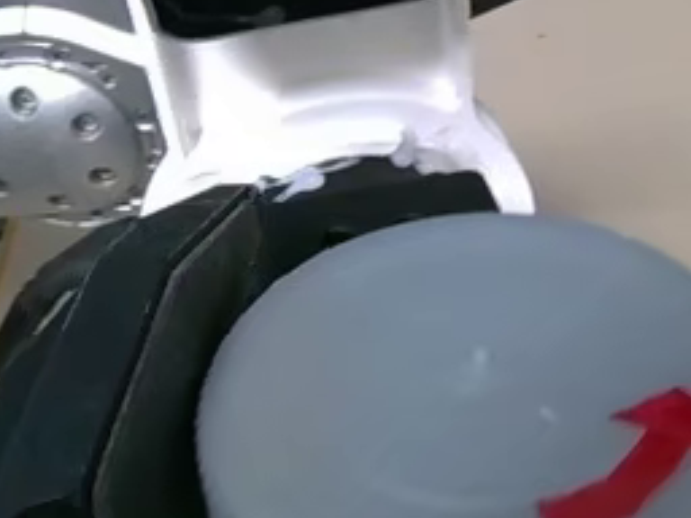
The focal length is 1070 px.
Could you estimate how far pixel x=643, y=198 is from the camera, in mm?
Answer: about 371 millimetres
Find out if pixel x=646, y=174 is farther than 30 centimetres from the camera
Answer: yes
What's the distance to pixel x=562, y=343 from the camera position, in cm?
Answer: about 10.0 centimetres
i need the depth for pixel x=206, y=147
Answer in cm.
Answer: about 17.0 centimetres
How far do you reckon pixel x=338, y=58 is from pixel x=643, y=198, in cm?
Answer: about 23.4 centimetres
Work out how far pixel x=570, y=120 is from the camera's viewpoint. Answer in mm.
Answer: about 418 millimetres
